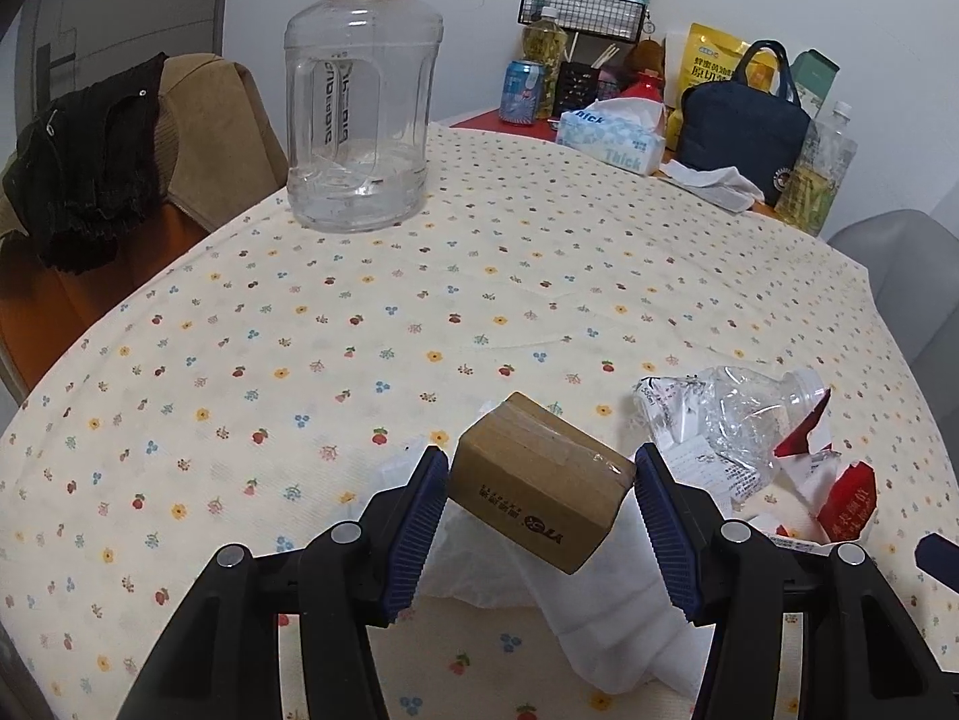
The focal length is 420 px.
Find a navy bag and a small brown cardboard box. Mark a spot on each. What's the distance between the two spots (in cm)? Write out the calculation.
Navy bag: pixel (746, 128), depth ≈ 54.2 cm
Small brown cardboard box: pixel (540, 481), depth ≈ 10.1 cm
Difference in the image plane ≈ 51.6 cm
Depth difference = 54.2 - 10.1 = 44.1 cm
Straight-line distance = sqrt(difference in the image plane^2 + depth difference^2) = sqrt(51.6^2 + 44.1^2) = 67.9 cm
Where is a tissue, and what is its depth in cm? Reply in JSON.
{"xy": [615, 131], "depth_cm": 49.1}
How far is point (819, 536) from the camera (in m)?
0.162
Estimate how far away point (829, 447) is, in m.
0.168
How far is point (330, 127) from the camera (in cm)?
23.5
